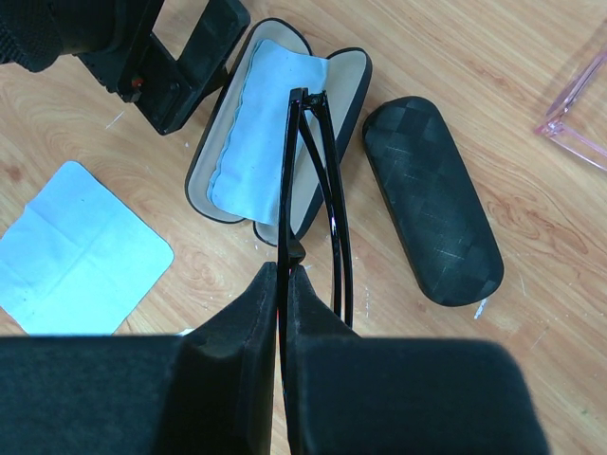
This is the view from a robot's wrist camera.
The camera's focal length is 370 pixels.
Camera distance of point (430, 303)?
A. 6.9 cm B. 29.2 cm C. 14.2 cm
B
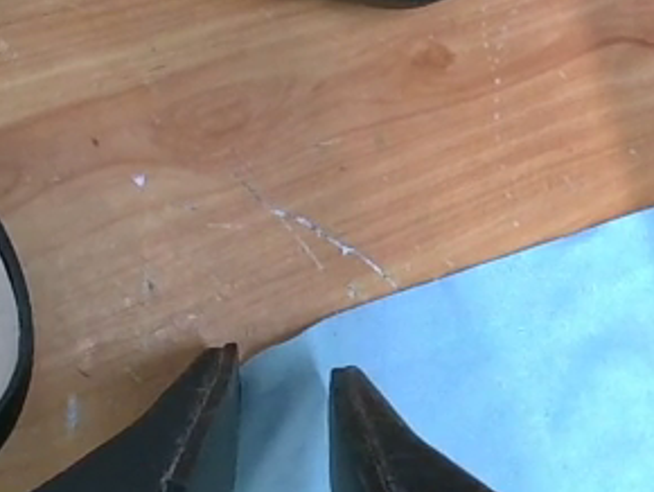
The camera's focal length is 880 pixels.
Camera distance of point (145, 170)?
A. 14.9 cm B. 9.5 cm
A
